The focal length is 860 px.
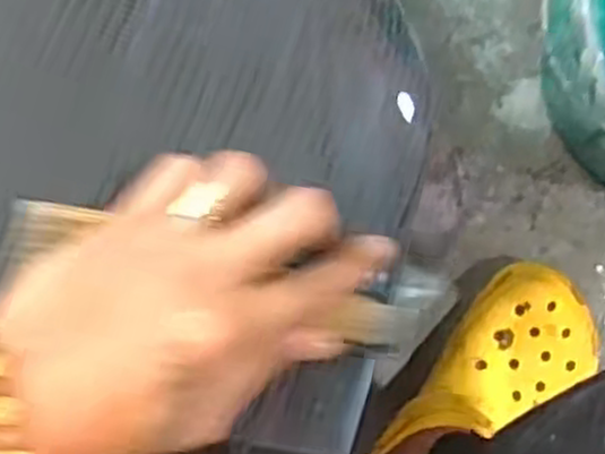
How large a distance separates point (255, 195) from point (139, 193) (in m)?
0.044

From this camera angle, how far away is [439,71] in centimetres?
64.9

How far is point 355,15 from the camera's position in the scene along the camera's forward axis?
0.374 metres

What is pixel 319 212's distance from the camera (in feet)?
1.067

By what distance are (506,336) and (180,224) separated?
1.142 feet

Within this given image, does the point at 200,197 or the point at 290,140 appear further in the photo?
the point at 290,140

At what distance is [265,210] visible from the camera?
1.033ft

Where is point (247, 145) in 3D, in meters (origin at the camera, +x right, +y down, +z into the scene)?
(-0.023, -0.035, 0.370)

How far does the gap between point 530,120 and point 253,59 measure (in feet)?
1.132

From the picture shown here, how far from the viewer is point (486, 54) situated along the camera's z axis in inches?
25.50

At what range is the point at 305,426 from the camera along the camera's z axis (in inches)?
14.83

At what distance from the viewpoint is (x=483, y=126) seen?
0.649m

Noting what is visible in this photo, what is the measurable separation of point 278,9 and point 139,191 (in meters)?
0.102

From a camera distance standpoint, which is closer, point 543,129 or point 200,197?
point 200,197

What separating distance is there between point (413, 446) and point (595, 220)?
0.225 metres

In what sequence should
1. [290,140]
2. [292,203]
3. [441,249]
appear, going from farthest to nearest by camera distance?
1. [441,249]
2. [290,140]
3. [292,203]

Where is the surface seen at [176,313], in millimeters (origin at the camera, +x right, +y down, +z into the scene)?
(-41, 28, 295)

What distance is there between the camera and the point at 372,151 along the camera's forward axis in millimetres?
377

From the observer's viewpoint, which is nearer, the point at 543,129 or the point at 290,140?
the point at 290,140

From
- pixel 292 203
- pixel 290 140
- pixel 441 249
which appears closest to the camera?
pixel 292 203

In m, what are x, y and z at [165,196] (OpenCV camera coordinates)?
(-0.049, -0.012, 0.321)

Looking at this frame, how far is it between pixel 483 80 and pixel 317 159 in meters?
0.314

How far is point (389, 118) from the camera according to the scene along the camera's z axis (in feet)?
1.237
